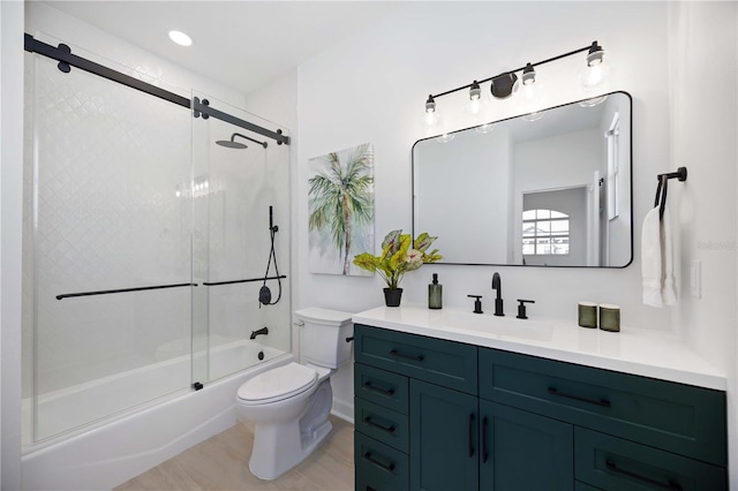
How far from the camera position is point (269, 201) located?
2715mm

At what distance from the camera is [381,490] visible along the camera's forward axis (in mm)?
1450

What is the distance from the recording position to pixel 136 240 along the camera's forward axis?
245cm

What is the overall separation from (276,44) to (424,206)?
69.2 inches

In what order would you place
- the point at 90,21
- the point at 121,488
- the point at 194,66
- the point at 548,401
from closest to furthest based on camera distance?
the point at 548,401
the point at 121,488
the point at 90,21
the point at 194,66

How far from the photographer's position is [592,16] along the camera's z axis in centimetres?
141

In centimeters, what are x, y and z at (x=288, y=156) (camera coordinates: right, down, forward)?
(-71, -79, 272)

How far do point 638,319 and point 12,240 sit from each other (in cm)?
272

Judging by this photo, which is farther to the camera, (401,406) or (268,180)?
(268,180)

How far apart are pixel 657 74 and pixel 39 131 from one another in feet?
10.8

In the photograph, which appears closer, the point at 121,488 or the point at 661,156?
the point at 661,156

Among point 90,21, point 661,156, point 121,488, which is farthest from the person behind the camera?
point 90,21

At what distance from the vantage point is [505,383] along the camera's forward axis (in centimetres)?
114

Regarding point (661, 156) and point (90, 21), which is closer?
point (661, 156)

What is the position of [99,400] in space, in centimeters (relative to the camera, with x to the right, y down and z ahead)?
(-175, 101, 199)

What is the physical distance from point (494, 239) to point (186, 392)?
217 cm

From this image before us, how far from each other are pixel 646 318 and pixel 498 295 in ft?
1.88

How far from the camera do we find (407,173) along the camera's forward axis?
1.99 meters

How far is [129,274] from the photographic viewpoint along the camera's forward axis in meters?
2.41

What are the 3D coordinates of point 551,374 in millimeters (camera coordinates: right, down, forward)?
(624, 439, 1048)

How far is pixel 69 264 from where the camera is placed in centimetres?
211

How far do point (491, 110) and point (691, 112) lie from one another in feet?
2.69

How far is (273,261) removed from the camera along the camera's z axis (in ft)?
9.00
